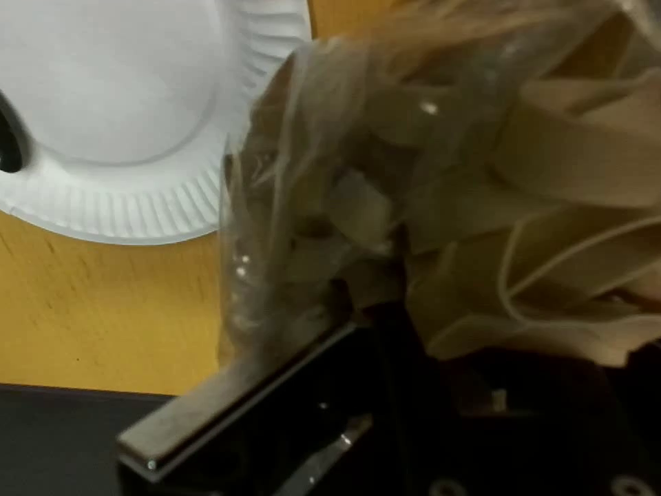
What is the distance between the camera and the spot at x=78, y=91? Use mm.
239 mm

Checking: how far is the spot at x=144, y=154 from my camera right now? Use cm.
25.7 cm

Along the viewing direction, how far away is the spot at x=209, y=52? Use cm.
21.7 cm

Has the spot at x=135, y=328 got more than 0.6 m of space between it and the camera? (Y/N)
N

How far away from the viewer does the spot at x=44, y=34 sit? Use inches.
8.8 in

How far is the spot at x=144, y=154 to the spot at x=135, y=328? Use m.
0.152 m

